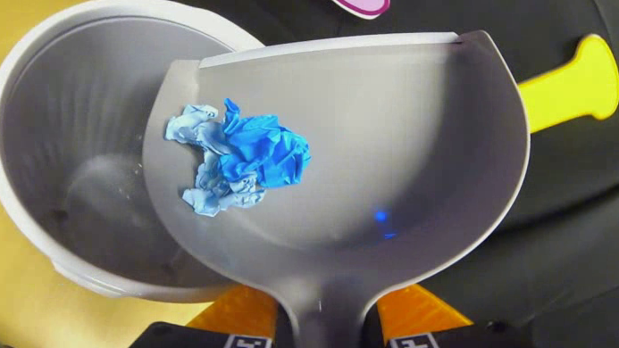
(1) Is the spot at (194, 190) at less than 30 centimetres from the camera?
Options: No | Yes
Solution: Yes
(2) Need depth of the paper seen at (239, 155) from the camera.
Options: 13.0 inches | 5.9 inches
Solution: 5.9 inches
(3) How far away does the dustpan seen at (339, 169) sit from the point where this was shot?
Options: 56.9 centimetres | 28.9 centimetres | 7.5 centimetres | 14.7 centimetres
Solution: 14.7 centimetres
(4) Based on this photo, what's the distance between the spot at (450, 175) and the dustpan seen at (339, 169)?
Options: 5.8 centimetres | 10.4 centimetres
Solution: 5.8 centimetres
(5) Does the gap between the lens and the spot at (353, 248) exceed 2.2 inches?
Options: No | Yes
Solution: Yes
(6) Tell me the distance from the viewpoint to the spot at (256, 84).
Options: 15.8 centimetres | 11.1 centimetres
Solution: 15.8 centimetres
